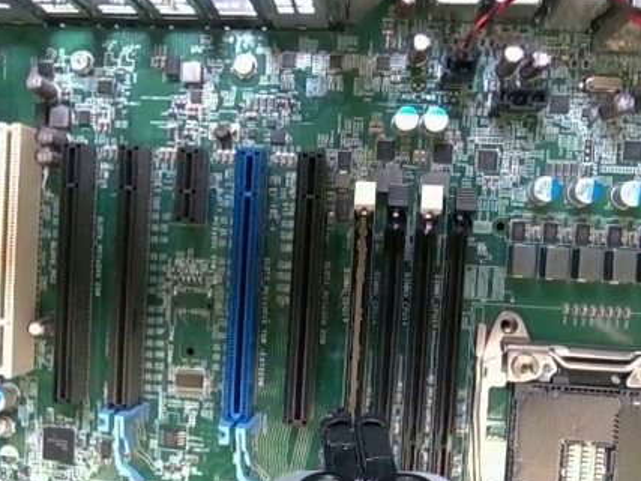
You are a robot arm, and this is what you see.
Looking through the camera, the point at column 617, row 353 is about 19 cm away.
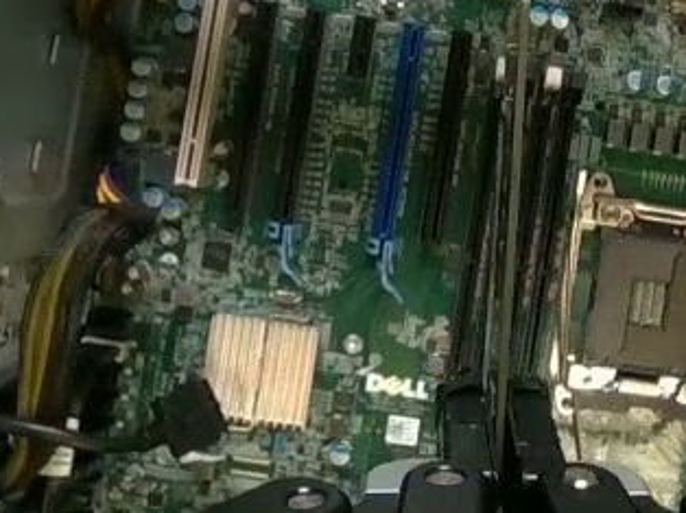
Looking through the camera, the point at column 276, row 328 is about 36 cm away.
